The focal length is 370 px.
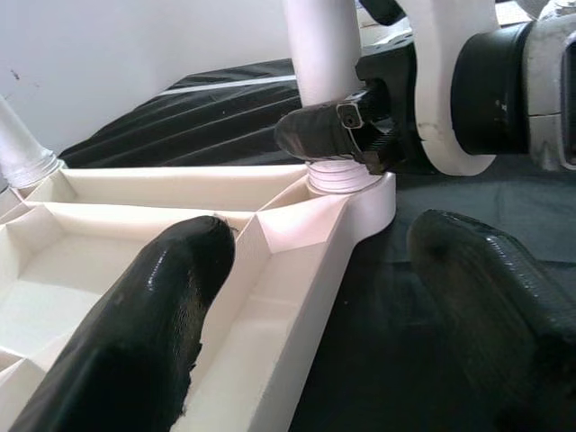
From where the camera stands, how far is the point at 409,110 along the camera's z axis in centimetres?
13.3

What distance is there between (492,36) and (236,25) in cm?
89.4

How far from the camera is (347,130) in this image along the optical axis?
5.97 inches

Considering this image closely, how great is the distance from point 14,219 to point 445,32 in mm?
352

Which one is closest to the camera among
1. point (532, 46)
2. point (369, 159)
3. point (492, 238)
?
point (492, 238)

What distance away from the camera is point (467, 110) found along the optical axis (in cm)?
12.2

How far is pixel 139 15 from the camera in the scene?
2.668 feet

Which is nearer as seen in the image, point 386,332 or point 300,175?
point 386,332

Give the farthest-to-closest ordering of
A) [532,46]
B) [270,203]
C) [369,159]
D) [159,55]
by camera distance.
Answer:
1. [159,55]
2. [270,203]
3. [369,159]
4. [532,46]

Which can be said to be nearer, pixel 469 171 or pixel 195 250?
pixel 195 250

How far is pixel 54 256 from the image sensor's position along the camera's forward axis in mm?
320

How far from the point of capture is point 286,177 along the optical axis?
0.876 ft

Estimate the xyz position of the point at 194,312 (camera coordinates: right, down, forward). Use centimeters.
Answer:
(-2.0, 2.0, 7.6)

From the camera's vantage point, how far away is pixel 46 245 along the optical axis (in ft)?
1.081

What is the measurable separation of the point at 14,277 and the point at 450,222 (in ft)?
1.152

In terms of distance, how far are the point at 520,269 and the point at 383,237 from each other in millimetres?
181

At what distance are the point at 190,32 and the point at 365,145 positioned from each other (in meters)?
0.891

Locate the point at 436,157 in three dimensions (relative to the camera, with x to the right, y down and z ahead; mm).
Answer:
(54, -21, 136)

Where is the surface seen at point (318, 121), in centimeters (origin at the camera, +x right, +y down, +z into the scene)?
(1.3, -4.3, 17.0)

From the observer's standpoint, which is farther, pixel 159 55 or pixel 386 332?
pixel 159 55

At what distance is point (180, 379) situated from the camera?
0.068 meters

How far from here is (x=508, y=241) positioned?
7.1cm
